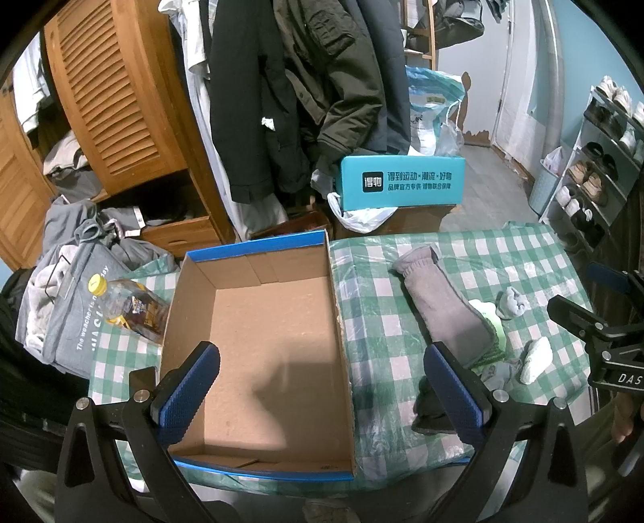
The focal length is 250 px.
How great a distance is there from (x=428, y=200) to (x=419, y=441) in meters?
0.553

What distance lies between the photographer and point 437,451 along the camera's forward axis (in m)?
0.234

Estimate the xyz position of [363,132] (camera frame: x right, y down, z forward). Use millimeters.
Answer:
(97, -312, 487)

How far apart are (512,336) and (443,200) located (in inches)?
15.84

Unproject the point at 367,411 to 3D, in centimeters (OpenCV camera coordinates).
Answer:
(6.3, 18.8, 28.7)

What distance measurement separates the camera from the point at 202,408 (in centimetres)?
30.3

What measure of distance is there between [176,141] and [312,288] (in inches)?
22.45

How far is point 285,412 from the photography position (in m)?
0.304

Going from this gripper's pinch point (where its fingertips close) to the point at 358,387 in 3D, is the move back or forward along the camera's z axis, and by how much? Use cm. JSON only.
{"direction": "forward", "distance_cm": 17.9}

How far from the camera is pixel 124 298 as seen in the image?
27.2cm

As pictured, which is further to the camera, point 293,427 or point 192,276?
point 192,276

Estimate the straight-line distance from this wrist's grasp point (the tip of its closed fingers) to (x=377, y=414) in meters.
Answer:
0.232

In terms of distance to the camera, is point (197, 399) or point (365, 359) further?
point (365, 359)

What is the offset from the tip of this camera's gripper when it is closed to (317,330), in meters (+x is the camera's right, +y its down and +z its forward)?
(-0.005, 0.056, 0.243)

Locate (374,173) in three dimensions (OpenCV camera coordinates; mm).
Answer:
(128, -229, 539)

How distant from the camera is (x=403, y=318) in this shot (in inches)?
14.69

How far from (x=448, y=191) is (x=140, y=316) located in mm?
731

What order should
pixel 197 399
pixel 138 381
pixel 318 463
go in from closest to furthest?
pixel 197 399
pixel 318 463
pixel 138 381

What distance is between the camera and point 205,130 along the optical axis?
1.739 feet

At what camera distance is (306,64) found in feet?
1.488

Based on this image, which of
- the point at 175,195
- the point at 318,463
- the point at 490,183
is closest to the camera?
the point at 318,463

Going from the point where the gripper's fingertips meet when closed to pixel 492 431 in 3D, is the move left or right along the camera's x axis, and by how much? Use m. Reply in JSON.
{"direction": "right", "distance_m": 0.049}

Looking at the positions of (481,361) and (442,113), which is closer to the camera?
(481,361)

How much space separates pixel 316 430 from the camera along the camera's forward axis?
0.284 meters

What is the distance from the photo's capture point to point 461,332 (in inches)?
12.46

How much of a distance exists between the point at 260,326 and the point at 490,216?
1189 mm

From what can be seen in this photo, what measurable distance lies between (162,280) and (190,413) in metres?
0.479
